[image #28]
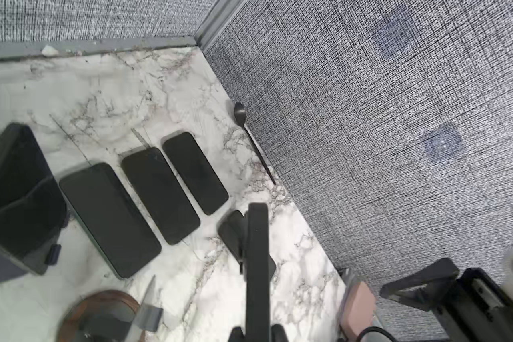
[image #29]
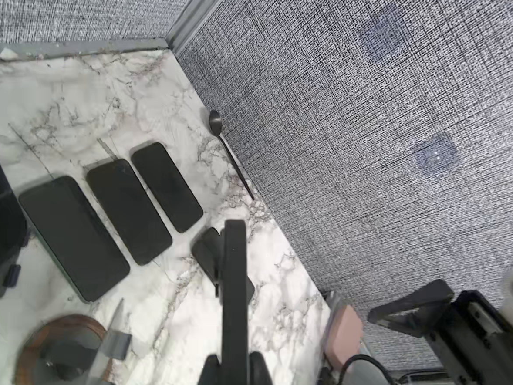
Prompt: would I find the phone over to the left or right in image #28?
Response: left

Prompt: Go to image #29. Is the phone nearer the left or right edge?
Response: left

